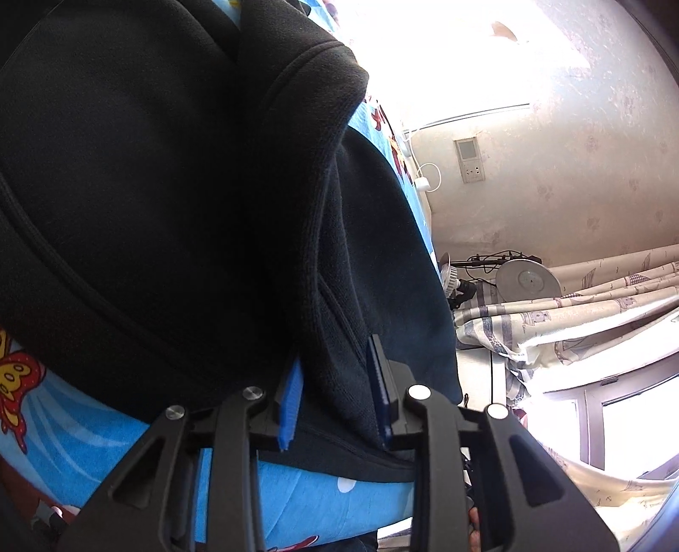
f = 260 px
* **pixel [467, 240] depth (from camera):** 101 cm
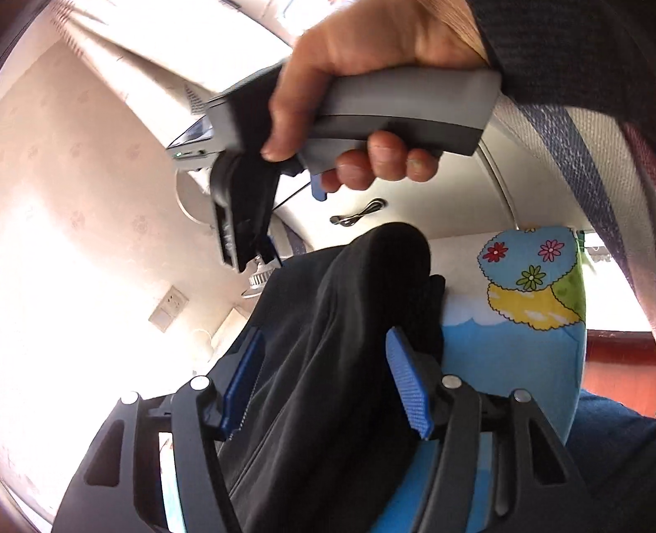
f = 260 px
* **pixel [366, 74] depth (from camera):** 7 cm
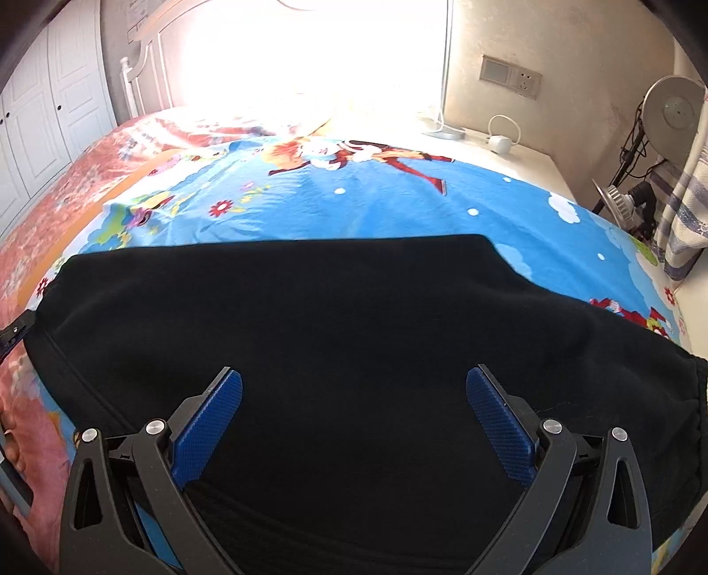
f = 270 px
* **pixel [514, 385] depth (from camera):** 15 cm
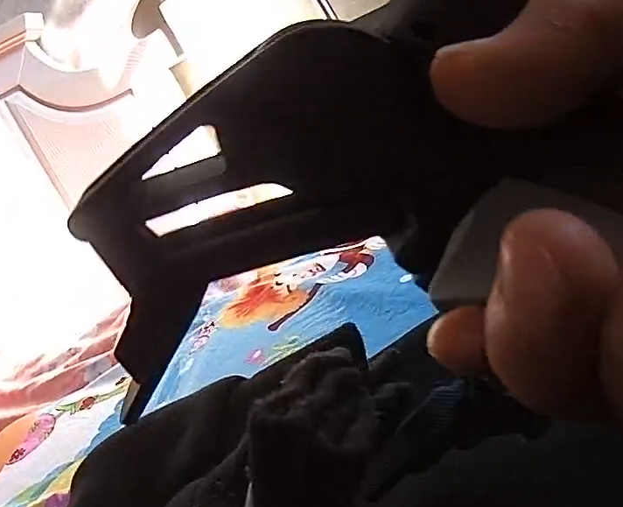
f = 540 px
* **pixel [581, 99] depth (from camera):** 8 cm
